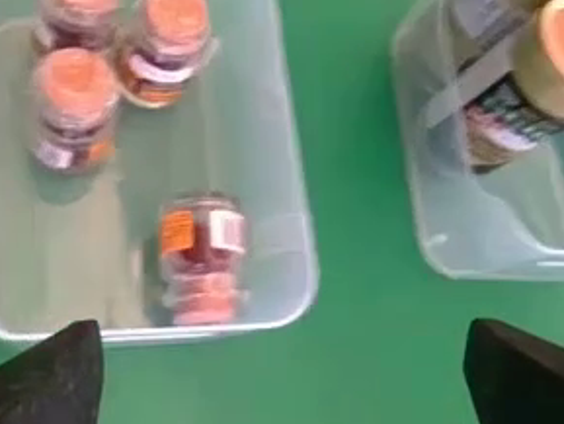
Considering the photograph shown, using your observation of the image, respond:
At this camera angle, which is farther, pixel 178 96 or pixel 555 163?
pixel 555 163

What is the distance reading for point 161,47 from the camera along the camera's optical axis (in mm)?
299

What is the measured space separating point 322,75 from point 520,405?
33.5cm

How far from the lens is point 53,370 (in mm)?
81

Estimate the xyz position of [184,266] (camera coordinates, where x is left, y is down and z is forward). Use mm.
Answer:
(45, 25, 287)

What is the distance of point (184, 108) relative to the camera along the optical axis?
355mm

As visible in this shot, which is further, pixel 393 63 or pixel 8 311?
pixel 393 63

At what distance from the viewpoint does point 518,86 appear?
0.34m

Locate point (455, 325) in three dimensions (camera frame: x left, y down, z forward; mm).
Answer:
(-101, 67, 383)

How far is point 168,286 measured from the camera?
29.4 centimetres

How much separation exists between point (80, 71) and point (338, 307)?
184 mm

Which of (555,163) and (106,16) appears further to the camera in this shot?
(555,163)

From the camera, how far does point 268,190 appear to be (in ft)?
0.96

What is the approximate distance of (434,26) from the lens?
397 millimetres

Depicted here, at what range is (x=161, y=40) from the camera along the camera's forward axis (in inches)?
11.65

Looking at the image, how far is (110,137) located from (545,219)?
0.29 meters

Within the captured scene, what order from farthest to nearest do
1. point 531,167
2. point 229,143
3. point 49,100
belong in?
1. point 531,167
2. point 229,143
3. point 49,100

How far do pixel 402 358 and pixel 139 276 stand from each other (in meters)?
0.15

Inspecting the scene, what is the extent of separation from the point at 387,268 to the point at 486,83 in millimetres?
115

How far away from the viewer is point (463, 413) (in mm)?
364

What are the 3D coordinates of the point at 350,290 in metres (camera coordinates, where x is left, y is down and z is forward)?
(-0.037, 0.044, 0.361)

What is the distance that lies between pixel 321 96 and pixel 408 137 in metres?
0.06

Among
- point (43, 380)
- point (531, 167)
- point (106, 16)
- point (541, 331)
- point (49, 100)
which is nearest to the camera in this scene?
point (43, 380)
